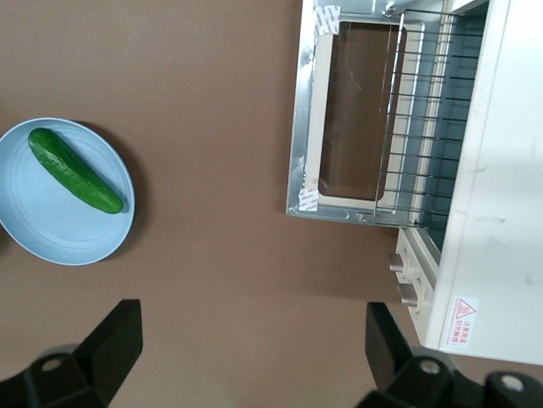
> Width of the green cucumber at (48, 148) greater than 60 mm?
No.
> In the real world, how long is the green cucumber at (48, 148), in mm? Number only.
159
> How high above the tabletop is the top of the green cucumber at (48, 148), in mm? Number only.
43
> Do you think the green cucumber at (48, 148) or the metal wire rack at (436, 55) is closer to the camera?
metal wire rack
